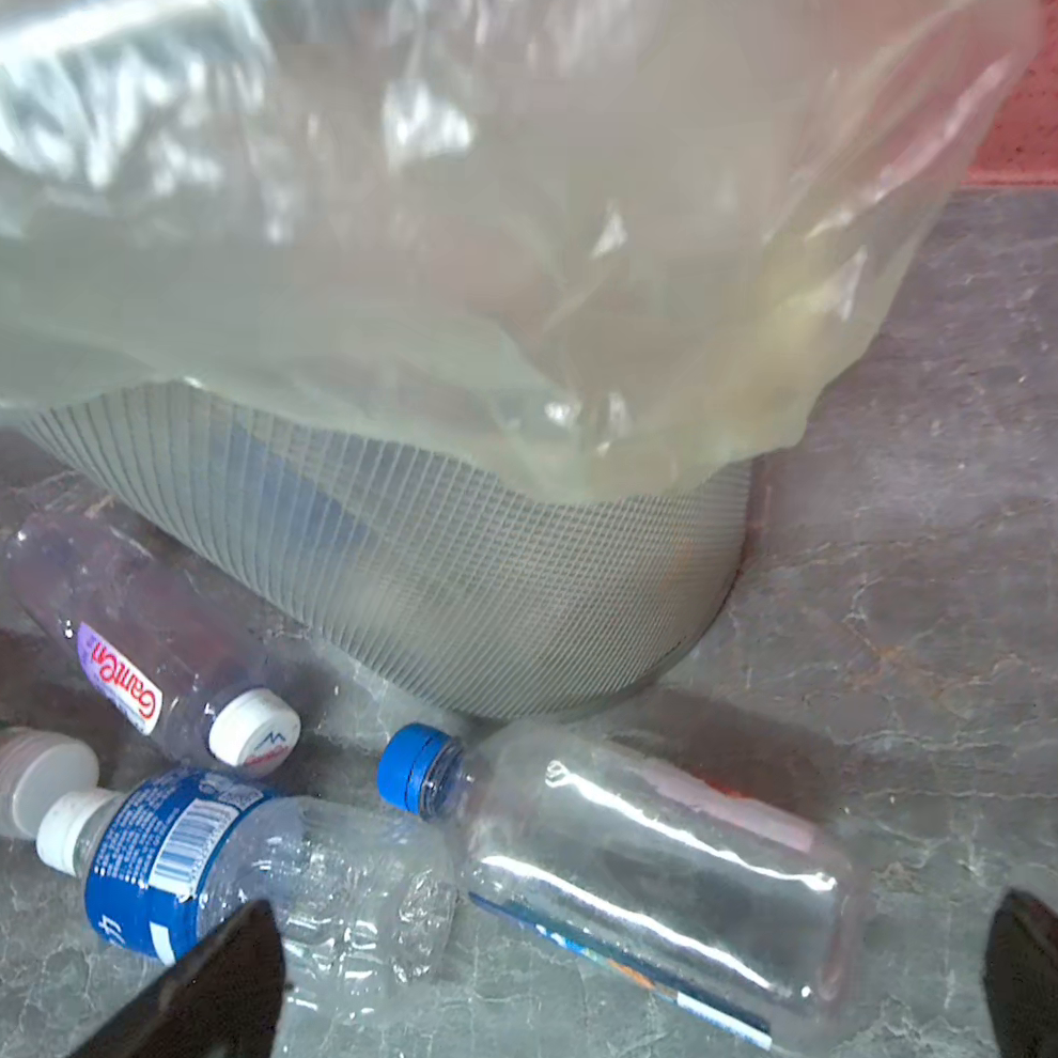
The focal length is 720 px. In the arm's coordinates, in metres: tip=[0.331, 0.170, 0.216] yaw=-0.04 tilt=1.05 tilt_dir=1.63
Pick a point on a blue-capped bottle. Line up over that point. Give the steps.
Blue-capped bottle: at (632, 888)
Spot straight below the gripper: (708, 988)
Offset right in the image ≈ -0.023 m
Offset up in the image ≈ 0.028 m
Image right, in the arm's axes = (cos(yaw), sin(yaw)) = (cos(-0.04), sin(-0.04)) = (0.999, -0.040)
Image up, in the arm's axes = (-sin(yaw), cos(yaw)) = (0.040, 0.999)
Move = offset right × image right + offset up × image up = -0.023 × (0.999, -0.040) + 0.028 × (0.040, 0.999) = (-0.022, 0.029) m
New position = tip + move = (0.331, 0.170) + (-0.022, 0.029) = (0.309, 0.199) m
Distance to move = √((-0.022)² + 0.029²) = 0.036 m
Lined up before moving (within 0.02 m)? 0.036 ≥ 0.02, so no
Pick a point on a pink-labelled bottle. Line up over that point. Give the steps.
Pink-labelled bottle: at (169, 657)
Spot straight below the gripper: (708, 988)
Offset right in the image ≈ -0.218 m
Offset up in the image ≈ 0.116 m
Image right, in the arm's axes = (cos(yaw), sin(yaw)) = (cos(-0.04), sin(-0.04)) = (0.999, -0.040)
Image up, in the arm's axes = (-sin(yaw), cos(yaw)) = (0.040, 0.999)
Move = offset right × image right + offset up × image up = -0.218 × (0.999, -0.040) + 0.116 × (0.040, 0.999) = (-0.213, 0.125) m
New position = tip + move = (0.331, 0.170) + (-0.213, 0.125) = (0.118, 0.295) m
Distance to move = √((-0.213)² + 0.125²) = 0.247 m
Lined up before moving (within 0.02 m)? 0.247 ≥ 0.02, so no
